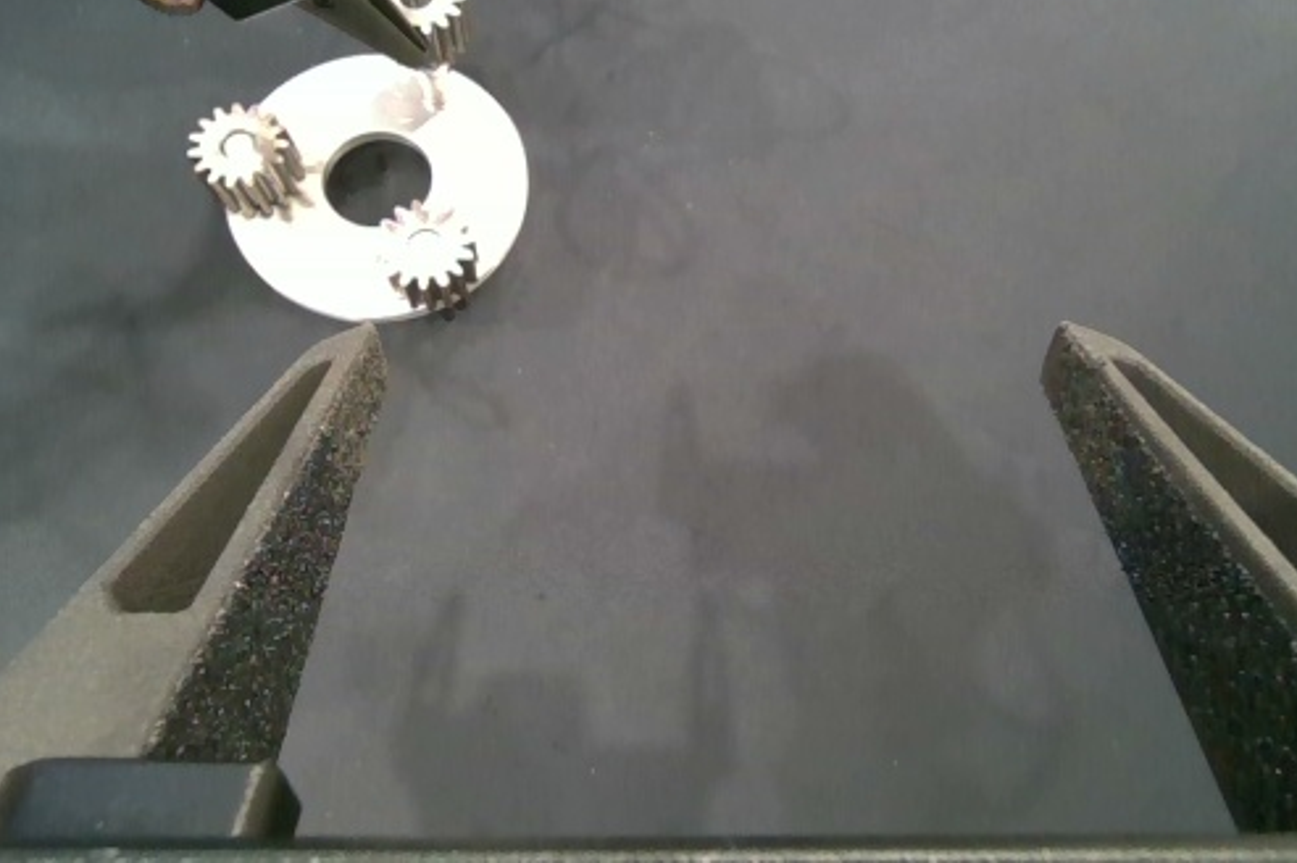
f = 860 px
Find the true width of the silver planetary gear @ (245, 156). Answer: 4.0 centimetres.
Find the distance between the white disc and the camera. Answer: 40.5 centimetres.
